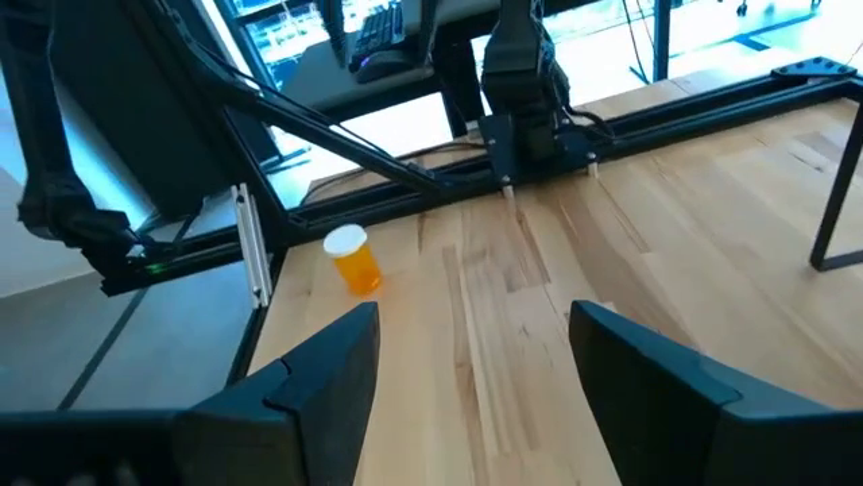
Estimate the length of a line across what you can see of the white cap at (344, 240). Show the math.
Actual span ≈ 4.4 cm
Endpoints: (325, 250), (363, 231)
Span in the image = sqrt((363 - 325)^2 + (250 - 231)^2) = 42 px
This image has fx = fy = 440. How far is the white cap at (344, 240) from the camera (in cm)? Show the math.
Distance = focal length * actual span / span in the image = 440 * 4.4 / 42 = 46.1 cm
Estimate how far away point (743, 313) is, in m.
0.337
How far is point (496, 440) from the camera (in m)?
0.313
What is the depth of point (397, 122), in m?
0.882
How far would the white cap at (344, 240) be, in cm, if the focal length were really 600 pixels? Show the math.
Distance = focal length * actual span / span in the image = 600 * 4.4 / 42 = 62.9 cm
